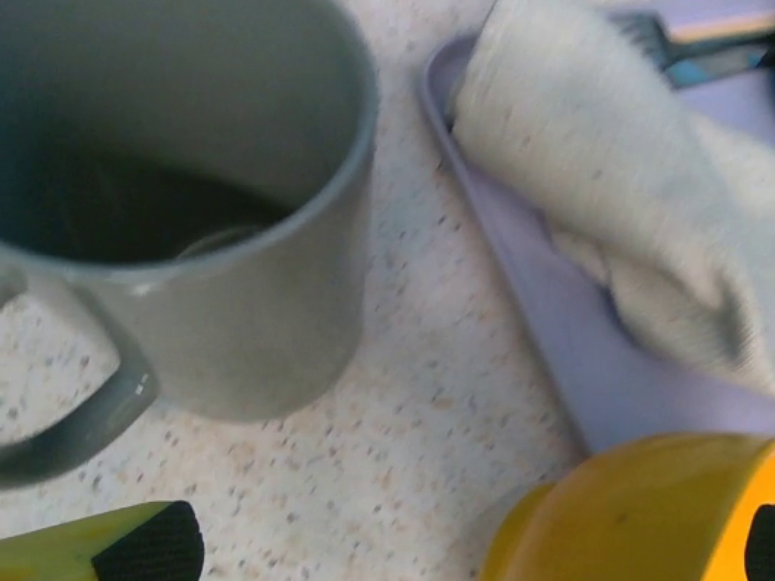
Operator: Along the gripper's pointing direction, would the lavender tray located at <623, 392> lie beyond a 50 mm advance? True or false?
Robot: true
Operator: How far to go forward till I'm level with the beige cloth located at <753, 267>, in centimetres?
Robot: ~12.6 cm
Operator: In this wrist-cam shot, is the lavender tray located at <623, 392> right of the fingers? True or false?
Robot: true
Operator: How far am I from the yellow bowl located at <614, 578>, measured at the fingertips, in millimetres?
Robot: ~33 mm
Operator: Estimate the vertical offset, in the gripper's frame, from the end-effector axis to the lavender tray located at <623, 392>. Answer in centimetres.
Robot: down: 4.5 cm
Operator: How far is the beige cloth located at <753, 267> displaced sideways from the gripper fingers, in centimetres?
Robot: right: 10.0 cm
